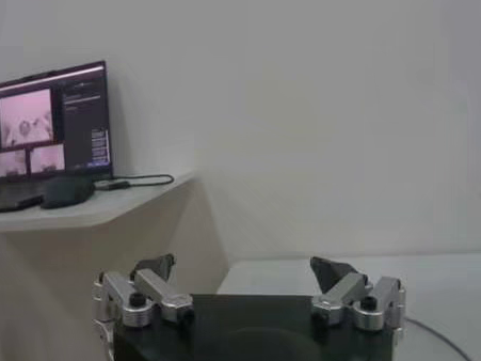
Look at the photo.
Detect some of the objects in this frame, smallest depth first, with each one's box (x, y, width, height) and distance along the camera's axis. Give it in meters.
- black computer mouse: [41, 176, 54, 33], 0.494 m
- black cable: [95, 174, 80, 17], 0.617 m

